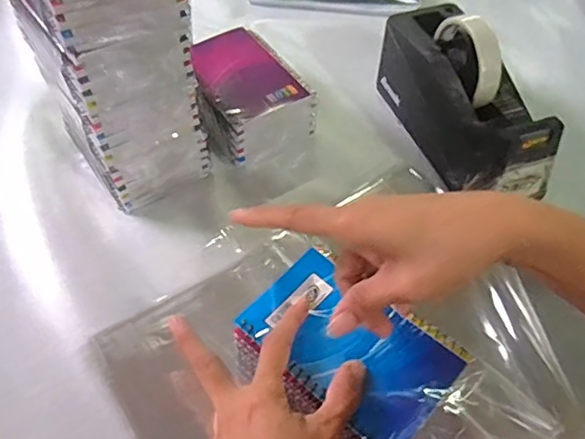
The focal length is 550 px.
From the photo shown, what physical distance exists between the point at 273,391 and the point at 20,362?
0.703 feet

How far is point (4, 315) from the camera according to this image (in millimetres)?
433

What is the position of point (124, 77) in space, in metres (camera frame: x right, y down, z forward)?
(-0.122, -0.103, 0.396)

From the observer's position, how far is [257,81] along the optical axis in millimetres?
530

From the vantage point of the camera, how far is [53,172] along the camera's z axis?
1.724 feet

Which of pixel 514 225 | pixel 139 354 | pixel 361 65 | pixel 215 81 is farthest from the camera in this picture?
pixel 361 65

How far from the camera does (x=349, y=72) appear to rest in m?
0.621

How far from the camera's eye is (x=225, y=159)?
545 mm

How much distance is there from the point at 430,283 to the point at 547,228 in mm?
65

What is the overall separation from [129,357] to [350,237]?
208mm

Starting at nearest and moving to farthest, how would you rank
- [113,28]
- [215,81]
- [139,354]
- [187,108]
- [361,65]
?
1. [113,28]
2. [139,354]
3. [187,108]
4. [215,81]
5. [361,65]

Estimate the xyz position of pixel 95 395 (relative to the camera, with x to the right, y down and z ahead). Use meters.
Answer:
(-0.140, 0.124, 0.387)

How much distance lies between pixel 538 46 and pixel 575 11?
103mm

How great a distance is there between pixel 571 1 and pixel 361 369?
2.043ft

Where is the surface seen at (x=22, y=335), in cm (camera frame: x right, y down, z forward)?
(-21.1, 9.0, 42.5)

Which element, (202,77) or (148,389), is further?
(202,77)

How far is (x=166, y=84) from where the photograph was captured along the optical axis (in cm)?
42.6

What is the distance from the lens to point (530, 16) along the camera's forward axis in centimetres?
70.0

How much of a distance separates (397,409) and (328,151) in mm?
286

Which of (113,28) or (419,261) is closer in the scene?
(419,261)

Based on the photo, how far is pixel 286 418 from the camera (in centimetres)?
30.6

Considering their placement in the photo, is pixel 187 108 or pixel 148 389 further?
pixel 187 108

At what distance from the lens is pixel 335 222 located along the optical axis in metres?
0.310
